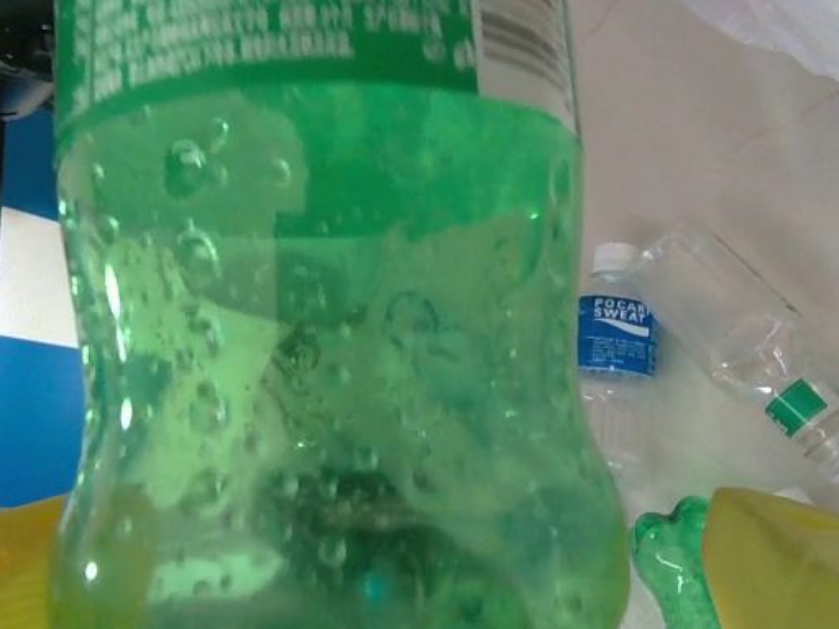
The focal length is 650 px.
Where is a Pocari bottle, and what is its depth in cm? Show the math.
Location: (614, 322)
Opposite edges: (617, 243), (617, 477)
Size in the image = 477 - 243 = 234 px
Physical size: about 16.0 cm
Distance from the camera = focal length * physical size / size in the image = 650 * 16.0 / 234 = 44.4 cm
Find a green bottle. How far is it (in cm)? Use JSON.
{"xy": [345, 478], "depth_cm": 6.3}
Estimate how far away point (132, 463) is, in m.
0.067
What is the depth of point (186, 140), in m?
0.062
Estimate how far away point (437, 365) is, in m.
0.067
